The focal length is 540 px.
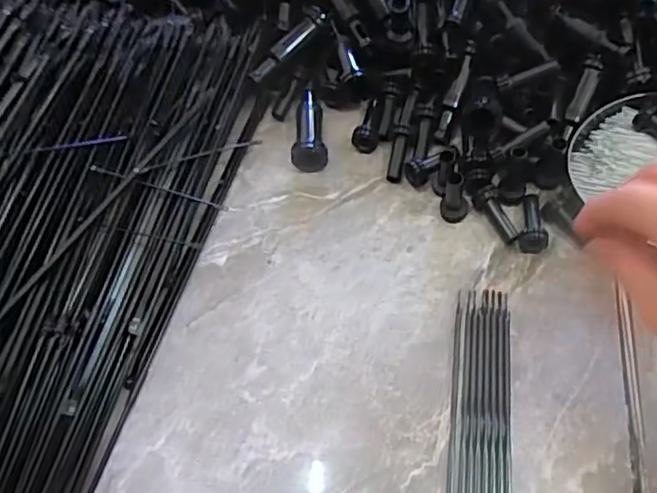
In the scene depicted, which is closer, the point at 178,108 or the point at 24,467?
the point at 24,467

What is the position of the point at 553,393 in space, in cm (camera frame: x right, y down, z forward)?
(13.3, 8.7, 29.3)

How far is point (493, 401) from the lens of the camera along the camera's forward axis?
0.970 feet

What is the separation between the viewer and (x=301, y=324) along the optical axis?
0.339 metres

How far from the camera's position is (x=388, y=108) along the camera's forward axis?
38.9cm

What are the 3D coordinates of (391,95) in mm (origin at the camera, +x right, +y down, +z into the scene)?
(47, -101, 389)

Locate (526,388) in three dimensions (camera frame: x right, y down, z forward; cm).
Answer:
(11.7, 8.4, 29.7)

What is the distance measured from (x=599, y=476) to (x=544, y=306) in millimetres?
104

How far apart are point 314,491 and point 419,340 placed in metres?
0.107

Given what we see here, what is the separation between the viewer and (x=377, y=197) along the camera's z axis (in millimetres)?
371

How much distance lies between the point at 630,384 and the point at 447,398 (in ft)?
0.354

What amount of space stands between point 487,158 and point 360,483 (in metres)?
0.214

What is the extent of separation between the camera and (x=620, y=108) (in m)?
0.346

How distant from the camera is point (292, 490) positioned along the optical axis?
29.4 cm

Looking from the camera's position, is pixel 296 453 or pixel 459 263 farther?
pixel 459 263

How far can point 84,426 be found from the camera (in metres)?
0.319

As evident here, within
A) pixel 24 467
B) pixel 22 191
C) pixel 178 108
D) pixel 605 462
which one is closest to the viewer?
pixel 605 462

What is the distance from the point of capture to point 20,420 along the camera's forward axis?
0.315m

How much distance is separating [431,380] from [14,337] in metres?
0.242

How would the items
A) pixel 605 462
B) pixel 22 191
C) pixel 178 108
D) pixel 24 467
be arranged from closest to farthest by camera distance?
pixel 605 462 < pixel 24 467 < pixel 22 191 < pixel 178 108

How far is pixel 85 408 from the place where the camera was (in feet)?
1.055

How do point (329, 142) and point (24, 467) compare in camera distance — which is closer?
point (24, 467)

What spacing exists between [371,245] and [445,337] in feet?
0.259
